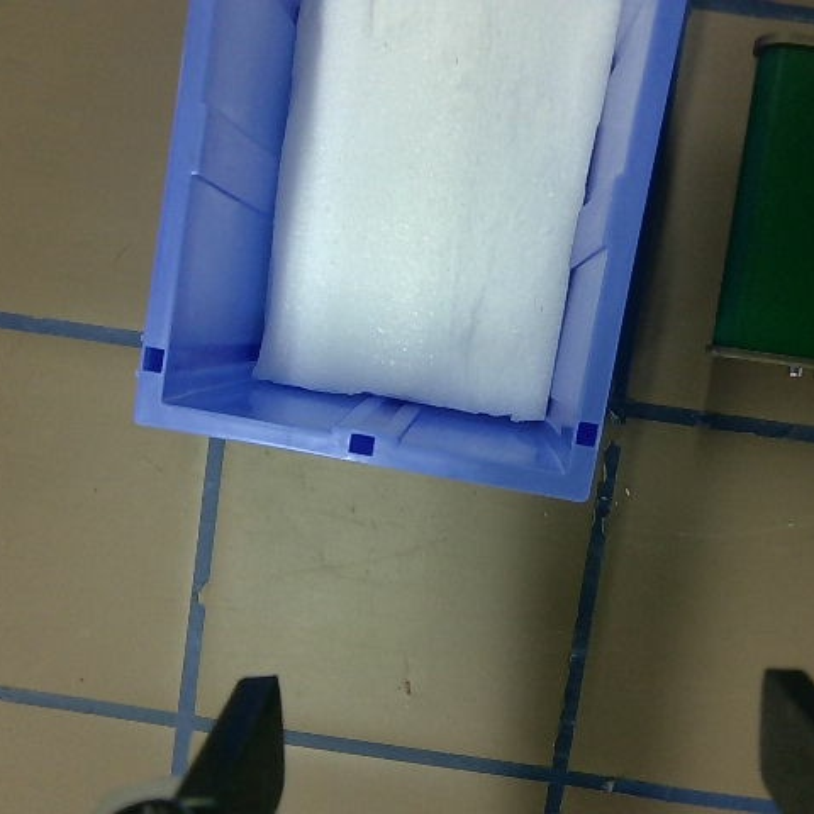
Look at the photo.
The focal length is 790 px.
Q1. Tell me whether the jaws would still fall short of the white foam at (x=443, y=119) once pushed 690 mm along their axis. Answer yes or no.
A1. No.

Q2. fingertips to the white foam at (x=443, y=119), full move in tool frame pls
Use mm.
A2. Left by 21 mm / up by 184 mm / forward by 292 mm.

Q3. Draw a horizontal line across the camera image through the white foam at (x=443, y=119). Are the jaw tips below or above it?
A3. Below.

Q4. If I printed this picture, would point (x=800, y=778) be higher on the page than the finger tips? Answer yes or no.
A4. No.

